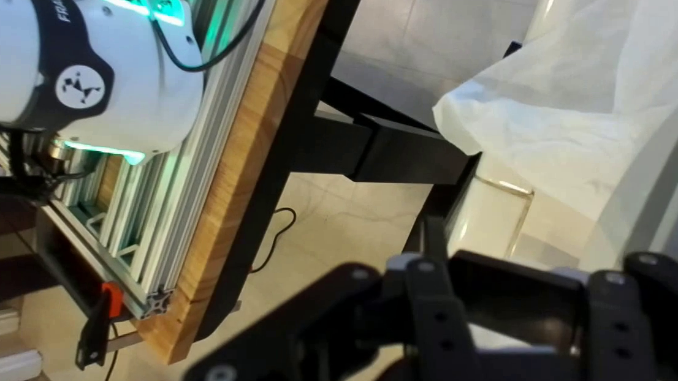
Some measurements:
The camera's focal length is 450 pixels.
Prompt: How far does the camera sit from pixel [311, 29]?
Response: About 45.9 centimeters.

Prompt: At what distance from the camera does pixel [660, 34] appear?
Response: About 22.9 centimeters.

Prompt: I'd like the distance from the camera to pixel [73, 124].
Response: About 40.2 centimeters.

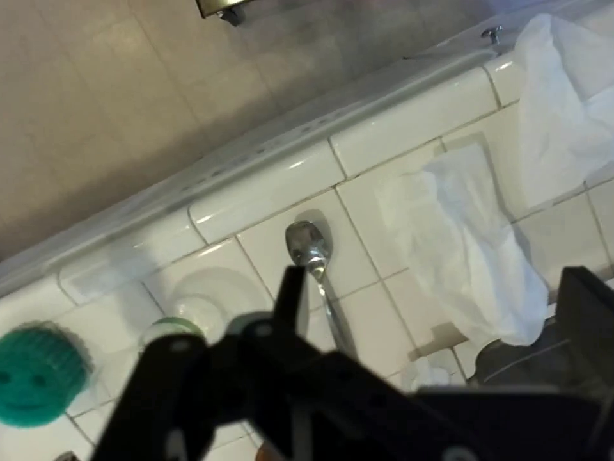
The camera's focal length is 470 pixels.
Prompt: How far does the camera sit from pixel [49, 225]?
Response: About 148.8 centimeters.

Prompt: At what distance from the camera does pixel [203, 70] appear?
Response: About 131.9 centimeters.

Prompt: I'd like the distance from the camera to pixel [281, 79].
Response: About 131.8 centimeters.

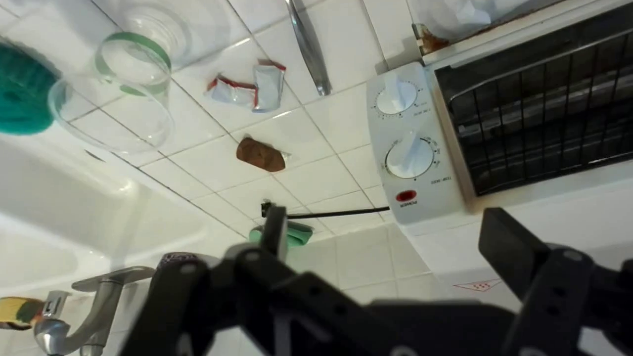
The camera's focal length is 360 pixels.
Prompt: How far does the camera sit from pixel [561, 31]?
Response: About 33.5 centimeters.

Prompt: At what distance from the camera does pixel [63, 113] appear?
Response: About 45.1 centimeters.

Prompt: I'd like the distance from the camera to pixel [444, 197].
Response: About 29.0 centimeters.

